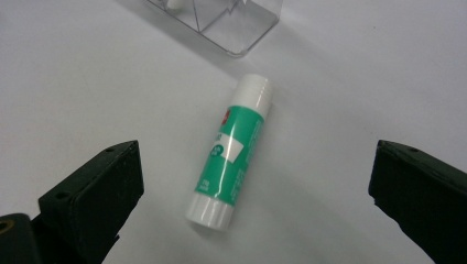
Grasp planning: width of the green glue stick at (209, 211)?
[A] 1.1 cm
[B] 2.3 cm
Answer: [B]
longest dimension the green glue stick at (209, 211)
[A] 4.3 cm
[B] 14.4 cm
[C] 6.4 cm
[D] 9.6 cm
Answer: [D]
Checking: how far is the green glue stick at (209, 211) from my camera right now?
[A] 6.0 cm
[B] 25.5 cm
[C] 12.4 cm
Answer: [C]
